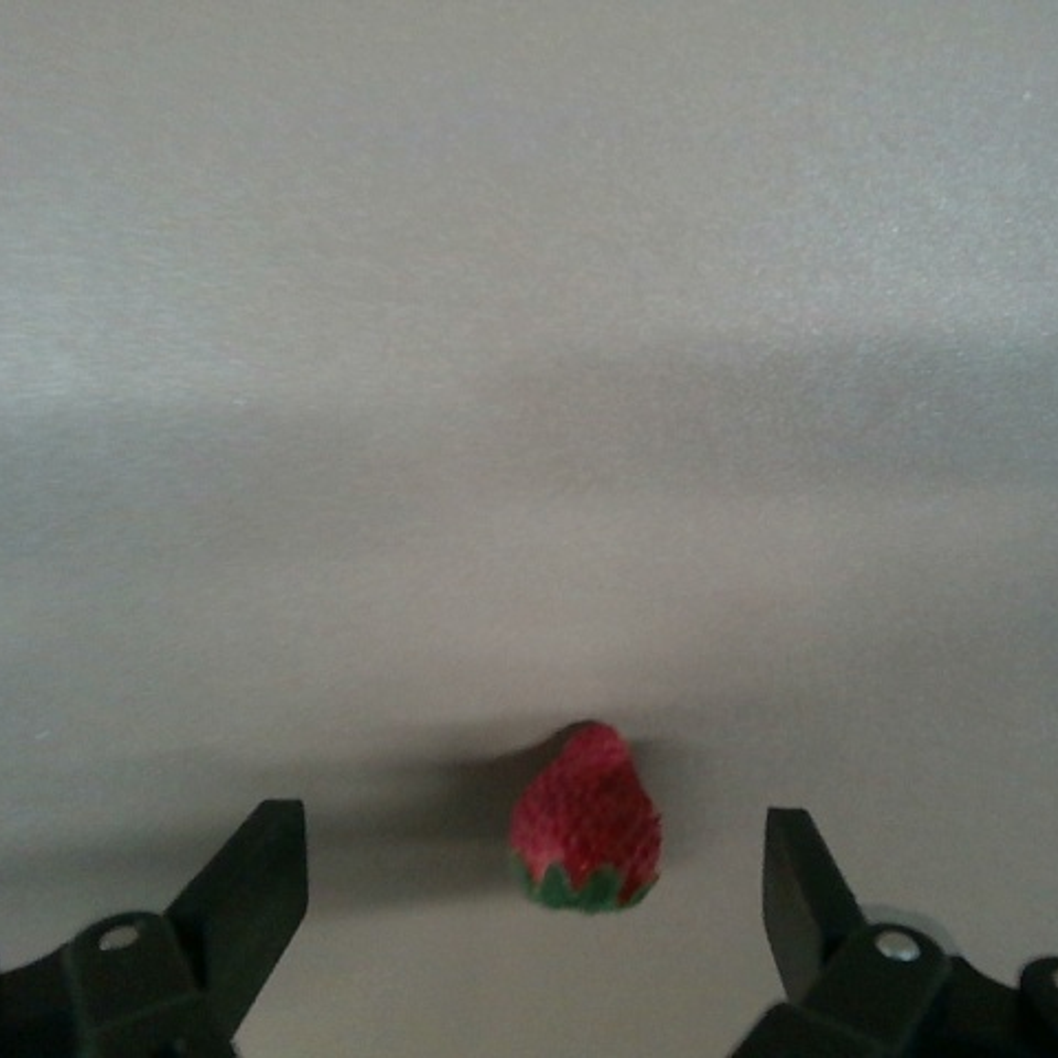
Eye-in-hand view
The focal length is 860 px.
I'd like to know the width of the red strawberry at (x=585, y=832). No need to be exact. Around 3 cm, I'd say.
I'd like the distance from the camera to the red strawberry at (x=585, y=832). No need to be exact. About 16 cm from the camera.
